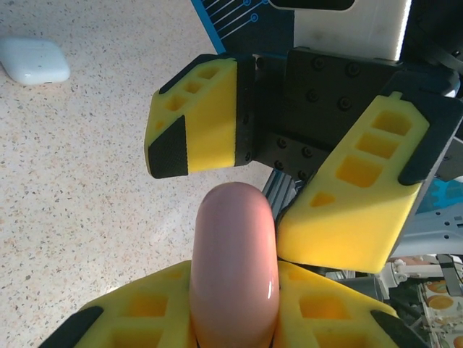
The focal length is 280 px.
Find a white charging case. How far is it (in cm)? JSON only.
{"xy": [32, 59], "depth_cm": 26.7}
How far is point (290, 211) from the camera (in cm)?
7.6
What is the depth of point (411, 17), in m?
0.16
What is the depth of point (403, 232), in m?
0.09
